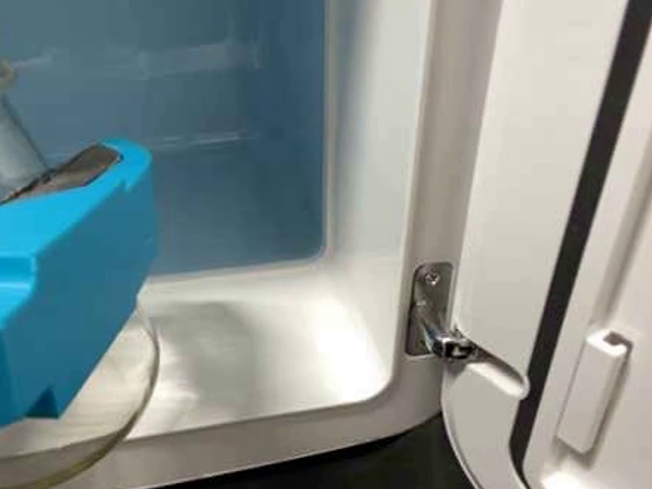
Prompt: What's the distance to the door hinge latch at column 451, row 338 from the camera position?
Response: about 18.6 centimetres

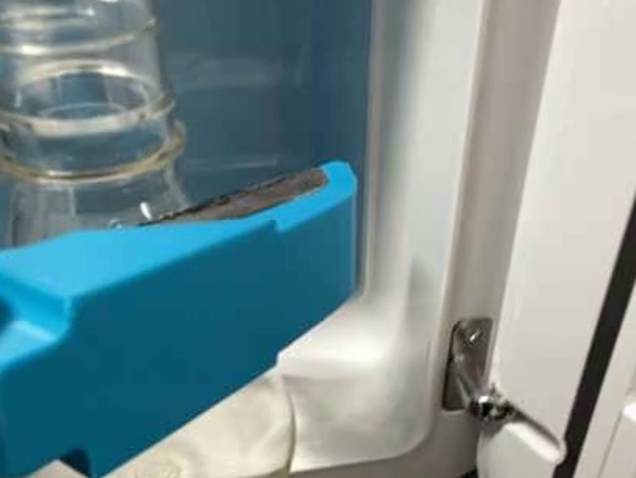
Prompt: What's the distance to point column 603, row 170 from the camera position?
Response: about 13.9 centimetres

